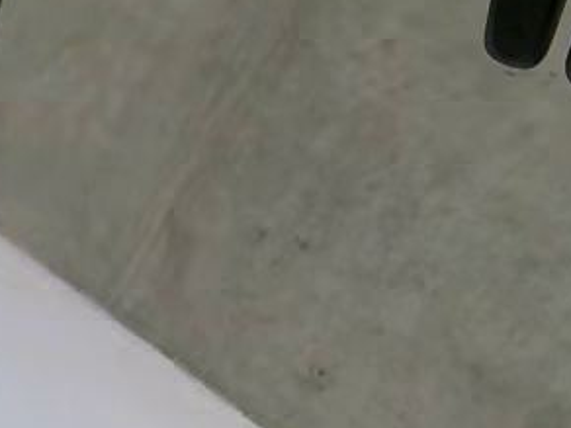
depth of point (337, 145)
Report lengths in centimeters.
67.6 centimeters
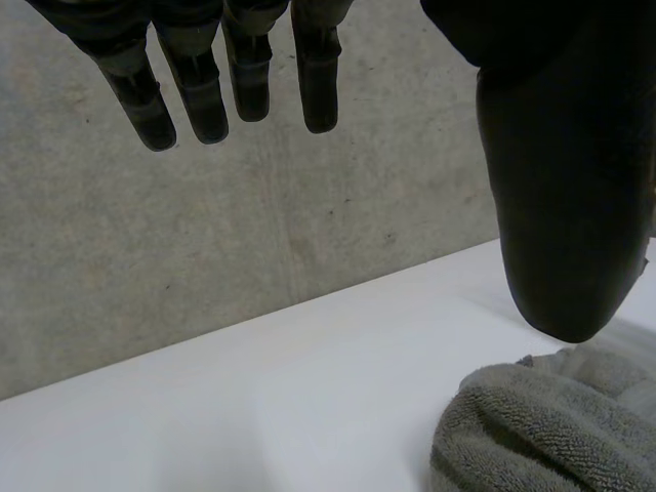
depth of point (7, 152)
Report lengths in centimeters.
55.0 centimeters
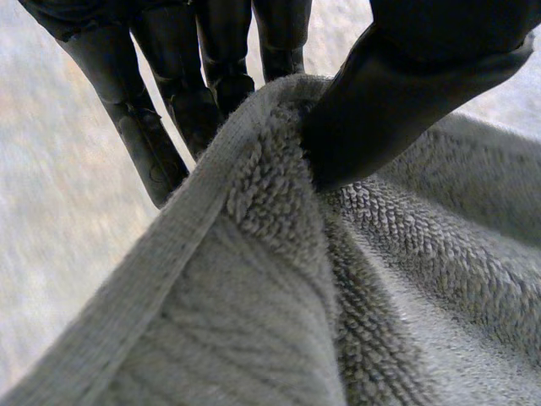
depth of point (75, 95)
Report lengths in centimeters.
46.1 centimeters
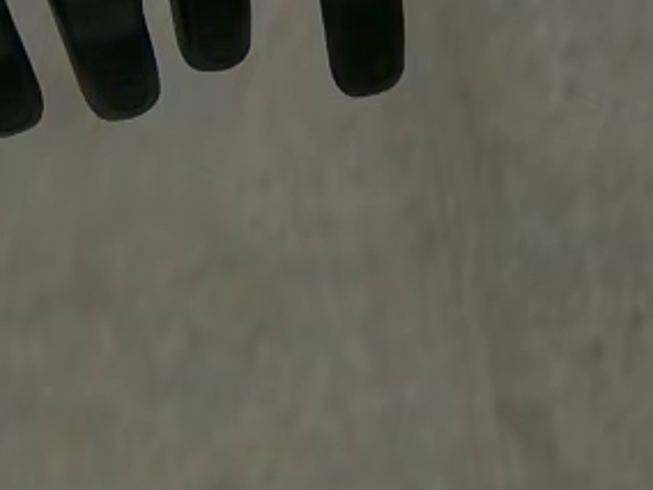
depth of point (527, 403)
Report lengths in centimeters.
68.3 centimeters
